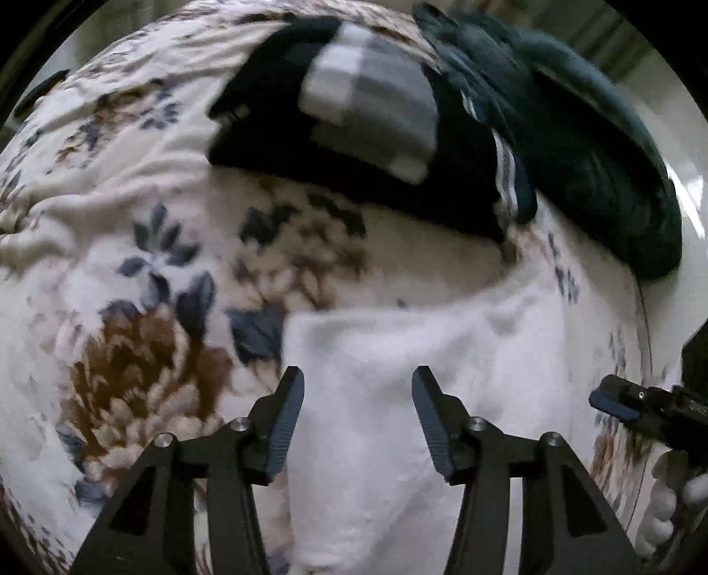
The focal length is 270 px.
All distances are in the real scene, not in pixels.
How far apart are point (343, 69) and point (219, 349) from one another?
0.225 meters

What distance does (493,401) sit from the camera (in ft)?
0.704

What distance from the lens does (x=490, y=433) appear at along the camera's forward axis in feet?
0.238

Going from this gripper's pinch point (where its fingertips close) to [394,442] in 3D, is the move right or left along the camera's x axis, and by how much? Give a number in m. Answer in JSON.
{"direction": "right", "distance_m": 0.027}

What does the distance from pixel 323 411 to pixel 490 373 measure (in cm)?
15.4

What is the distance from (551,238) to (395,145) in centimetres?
33.0

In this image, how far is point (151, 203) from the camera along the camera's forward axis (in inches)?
7.44

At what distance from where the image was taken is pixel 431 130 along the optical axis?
18.0 centimetres

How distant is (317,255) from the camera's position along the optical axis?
0.219 meters

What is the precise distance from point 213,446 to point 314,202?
0.684 ft

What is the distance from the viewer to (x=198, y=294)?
178 mm

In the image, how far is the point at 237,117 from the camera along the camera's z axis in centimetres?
15.7

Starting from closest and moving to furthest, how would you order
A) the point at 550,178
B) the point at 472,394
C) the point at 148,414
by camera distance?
the point at 148,414 → the point at 472,394 → the point at 550,178

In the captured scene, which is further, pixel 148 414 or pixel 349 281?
pixel 349 281

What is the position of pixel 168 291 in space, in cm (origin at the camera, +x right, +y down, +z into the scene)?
(-14.6, -0.6, 17.1)

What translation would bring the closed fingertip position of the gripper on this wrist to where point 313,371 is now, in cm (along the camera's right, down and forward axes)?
(-3.1, 1.5, 5.0)

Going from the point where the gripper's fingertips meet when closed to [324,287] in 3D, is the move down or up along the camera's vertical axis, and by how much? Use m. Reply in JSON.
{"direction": "up", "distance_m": 0.044}

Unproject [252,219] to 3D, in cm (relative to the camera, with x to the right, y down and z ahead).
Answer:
(-8.9, -6.7, 20.9)

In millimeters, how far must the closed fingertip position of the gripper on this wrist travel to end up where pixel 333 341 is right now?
65

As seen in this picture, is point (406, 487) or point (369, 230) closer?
point (406, 487)

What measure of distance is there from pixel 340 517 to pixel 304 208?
0.823 feet

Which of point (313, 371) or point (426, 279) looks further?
point (426, 279)

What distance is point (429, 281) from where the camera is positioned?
24.7 cm

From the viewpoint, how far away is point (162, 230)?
0.606ft

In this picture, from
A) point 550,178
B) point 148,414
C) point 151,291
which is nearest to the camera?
point 148,414

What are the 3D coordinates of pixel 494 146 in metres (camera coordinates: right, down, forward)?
(0.137, -0.154, 0.216)

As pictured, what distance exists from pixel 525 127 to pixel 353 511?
528 millimetres
